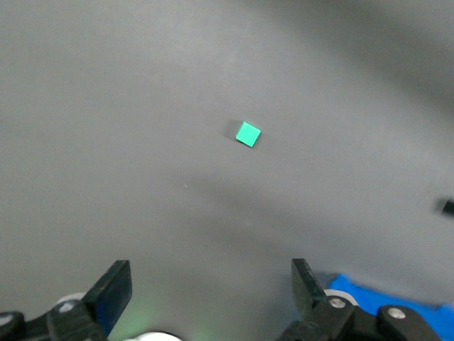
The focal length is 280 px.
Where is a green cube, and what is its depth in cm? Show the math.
Pixel: (248, 134)
Opposite edges: (239, 129), (256, 139)
Size in the image = sqrt((256 - 239)^2 + (139 - 129)^2) = 20 px
True size: about 3.8 cm
Depth = focal length * true size / size in the image = 280 * 3.8 / 20 = 53.2 cm
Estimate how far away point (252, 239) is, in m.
0.615
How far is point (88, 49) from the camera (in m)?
0.516
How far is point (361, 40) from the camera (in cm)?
51.2
